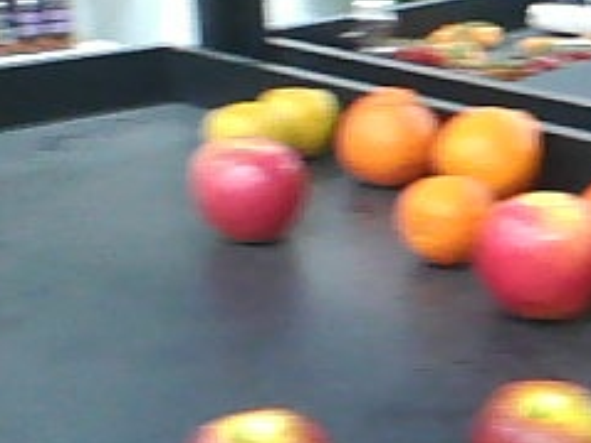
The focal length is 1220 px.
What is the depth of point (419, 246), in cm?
99.6
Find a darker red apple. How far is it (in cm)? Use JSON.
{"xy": [248, 179], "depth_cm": 101.9}
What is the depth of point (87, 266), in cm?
100.2
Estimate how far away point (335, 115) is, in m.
1.326
